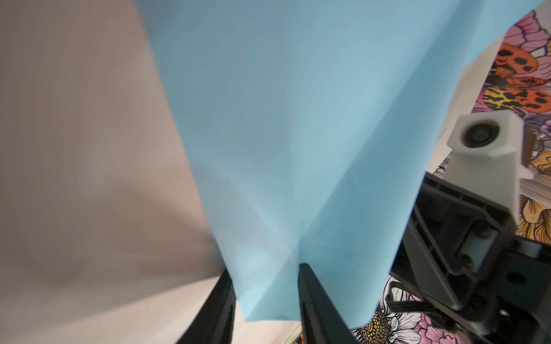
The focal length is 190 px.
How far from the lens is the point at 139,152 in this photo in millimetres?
47

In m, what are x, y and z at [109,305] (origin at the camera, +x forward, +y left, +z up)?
(0.064, 0.053, -0.043)

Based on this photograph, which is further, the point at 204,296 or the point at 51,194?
the point at 204,296

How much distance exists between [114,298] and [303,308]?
71 mm

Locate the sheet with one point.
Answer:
(283, 134)

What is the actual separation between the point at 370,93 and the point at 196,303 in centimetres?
11.5

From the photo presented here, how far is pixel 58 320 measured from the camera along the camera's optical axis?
0.055 meters

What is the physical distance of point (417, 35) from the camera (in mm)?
60

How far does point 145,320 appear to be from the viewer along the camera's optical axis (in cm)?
7.9

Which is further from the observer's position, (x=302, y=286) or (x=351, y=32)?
(x=302, y=286)

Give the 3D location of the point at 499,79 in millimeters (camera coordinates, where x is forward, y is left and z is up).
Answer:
(265, -315, 112)

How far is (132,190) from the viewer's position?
0.050 m

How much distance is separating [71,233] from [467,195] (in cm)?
17.7

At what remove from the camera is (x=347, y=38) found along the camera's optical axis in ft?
0.170

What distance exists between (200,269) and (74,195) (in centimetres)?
5.7

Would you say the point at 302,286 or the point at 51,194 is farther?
the point at 302,286

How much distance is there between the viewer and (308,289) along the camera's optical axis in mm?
76

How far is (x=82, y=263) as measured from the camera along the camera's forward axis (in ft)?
0.166
